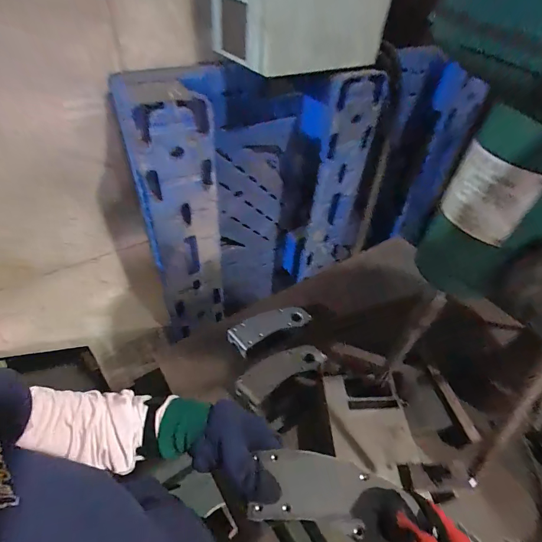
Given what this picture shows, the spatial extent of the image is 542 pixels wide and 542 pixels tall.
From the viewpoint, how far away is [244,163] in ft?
2.74

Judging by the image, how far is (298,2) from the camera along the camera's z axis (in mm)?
581

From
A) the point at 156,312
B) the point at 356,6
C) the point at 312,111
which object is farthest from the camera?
the point at 156,312

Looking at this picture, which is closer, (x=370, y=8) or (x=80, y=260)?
(x=370, y=8)

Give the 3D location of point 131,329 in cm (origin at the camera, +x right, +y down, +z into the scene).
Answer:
(-43.8, 18.2, 103.6)

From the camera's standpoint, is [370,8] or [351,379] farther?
[370,8]

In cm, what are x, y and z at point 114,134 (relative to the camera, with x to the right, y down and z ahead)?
(-31.8, -27.7, 67.3)

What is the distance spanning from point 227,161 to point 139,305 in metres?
0.51

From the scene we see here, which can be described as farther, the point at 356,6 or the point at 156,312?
the point at 156,312

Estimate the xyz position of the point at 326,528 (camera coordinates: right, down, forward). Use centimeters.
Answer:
(7.5, 34.7, 44.6)

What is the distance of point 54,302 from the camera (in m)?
0.87

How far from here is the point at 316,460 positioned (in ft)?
1.10

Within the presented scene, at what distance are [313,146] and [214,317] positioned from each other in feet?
1.80

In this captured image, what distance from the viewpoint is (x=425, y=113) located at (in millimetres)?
1018

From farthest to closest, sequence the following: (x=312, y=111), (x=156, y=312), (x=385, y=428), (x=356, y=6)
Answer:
(x=156, y=312) → (x=312, y=111) → (x=356, y=6) → (x=385, y=428)

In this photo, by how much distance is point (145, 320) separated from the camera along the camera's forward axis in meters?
1.04

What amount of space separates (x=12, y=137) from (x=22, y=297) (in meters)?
0.43

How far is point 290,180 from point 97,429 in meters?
0.75

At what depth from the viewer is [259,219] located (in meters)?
0.99

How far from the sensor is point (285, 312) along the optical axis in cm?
74.2

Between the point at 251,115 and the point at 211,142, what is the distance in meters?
0.17

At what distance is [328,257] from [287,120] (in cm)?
46.3

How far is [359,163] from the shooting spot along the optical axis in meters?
0.86
